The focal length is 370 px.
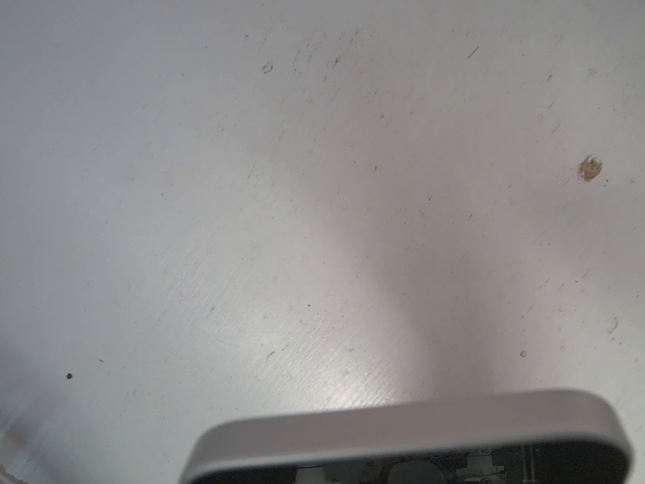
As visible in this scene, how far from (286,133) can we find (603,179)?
0.164 meters

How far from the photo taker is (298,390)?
0.674 feet

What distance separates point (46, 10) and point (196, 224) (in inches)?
4.63

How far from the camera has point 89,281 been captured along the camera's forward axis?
0.234 m

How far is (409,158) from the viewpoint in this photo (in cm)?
19.3

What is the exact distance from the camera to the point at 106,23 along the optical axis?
232mm

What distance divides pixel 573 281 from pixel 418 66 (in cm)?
13.0

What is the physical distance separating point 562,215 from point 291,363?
0.163m

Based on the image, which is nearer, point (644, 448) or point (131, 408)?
point (644, 448)

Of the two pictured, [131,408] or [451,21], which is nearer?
[451,21]

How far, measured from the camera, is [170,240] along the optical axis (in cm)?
22.4

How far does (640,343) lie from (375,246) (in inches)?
5.90

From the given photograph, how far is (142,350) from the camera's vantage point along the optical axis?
0.745ft

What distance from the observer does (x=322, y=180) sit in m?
0.204

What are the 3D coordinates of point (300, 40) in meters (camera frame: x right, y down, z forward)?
(-0.007, -0.092, 0.208)

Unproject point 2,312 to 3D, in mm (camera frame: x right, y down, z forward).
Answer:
(-165, 39, 246)

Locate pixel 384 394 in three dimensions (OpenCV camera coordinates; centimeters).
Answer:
(3.4, 7.8, 19.4)

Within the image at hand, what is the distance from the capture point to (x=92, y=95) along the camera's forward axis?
0.234 meters

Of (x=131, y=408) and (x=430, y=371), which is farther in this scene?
(x=131, y=408)

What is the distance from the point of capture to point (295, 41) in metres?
0.209

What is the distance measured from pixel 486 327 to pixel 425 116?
0.107 m
